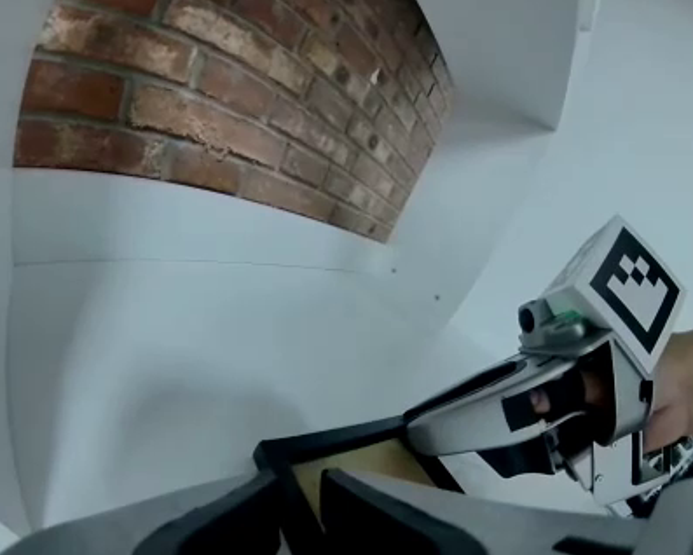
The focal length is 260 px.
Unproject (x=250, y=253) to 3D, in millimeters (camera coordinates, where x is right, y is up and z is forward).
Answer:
(-132, 36, 358)

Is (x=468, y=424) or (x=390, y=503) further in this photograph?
(x=468, y=424)

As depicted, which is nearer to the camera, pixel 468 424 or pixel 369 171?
pixel 468 424

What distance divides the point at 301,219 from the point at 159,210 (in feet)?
0.715

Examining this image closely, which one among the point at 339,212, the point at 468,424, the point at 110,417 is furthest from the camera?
the point at 339,212

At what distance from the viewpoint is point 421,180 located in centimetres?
67.8

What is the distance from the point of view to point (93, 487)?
0.168 ft

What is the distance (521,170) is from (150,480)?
75.8 cm

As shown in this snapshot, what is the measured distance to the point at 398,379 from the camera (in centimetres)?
25.9

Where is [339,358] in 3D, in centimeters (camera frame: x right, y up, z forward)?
(-0.5, -7.6, 24.1)

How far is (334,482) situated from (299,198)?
0.499m

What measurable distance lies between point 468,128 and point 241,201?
0.586 meters

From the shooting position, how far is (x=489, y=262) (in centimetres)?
59.1

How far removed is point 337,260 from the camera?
551 millimetres

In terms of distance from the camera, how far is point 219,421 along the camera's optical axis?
0.381 ft

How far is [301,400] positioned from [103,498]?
0.129 metres

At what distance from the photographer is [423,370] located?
0.306 meters

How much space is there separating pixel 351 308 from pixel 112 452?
1.105ft

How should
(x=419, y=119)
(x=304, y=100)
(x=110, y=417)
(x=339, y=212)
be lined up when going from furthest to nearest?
(x=419, y=119), (x=339, y=212), (x=304, y=100), (x=110, y=417)

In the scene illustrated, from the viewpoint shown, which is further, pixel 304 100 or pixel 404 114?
pixel 404 114

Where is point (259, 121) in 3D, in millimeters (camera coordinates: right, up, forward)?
(-119, 236, 368)

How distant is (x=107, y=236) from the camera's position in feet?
0.634

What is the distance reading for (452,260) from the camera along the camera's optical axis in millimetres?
633
